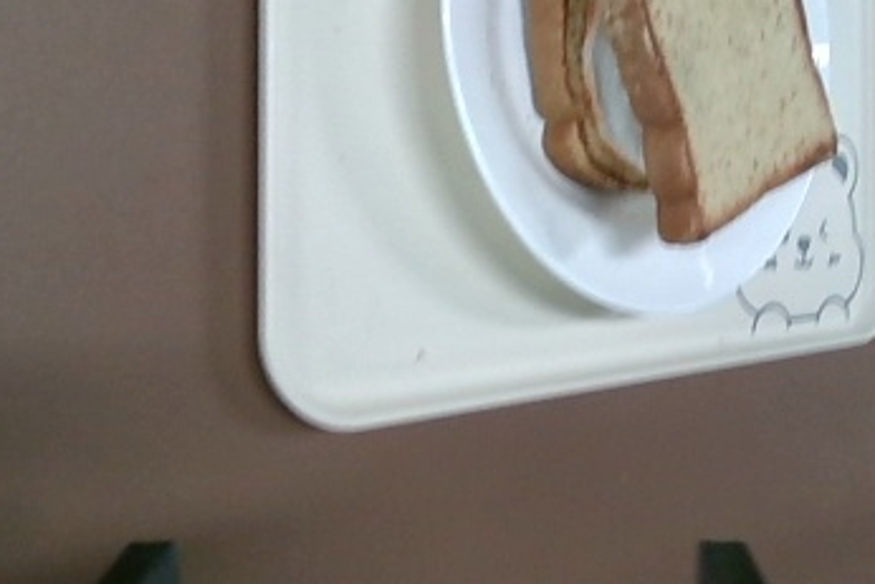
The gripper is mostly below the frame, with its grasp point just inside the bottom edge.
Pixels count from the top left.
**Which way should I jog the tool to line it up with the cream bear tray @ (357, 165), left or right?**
left

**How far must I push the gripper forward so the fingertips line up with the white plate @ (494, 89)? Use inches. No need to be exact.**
9 in

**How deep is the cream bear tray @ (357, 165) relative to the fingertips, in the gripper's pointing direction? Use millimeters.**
177 mm

